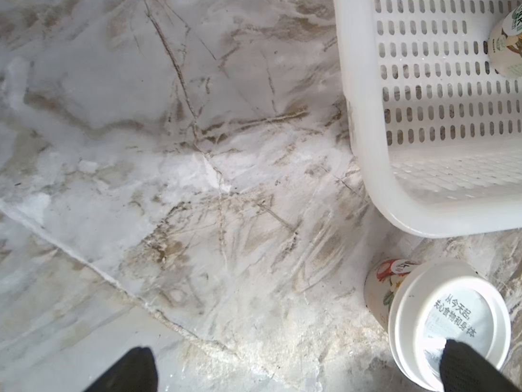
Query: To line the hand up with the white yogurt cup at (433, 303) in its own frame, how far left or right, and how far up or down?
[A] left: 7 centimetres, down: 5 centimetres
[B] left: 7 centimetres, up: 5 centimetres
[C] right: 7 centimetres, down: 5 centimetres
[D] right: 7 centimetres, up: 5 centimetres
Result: [C] right: 7 centimetres, down: 5 centimetres
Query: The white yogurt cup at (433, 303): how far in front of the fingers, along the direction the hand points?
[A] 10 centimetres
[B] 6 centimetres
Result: [B] 6 centimetres
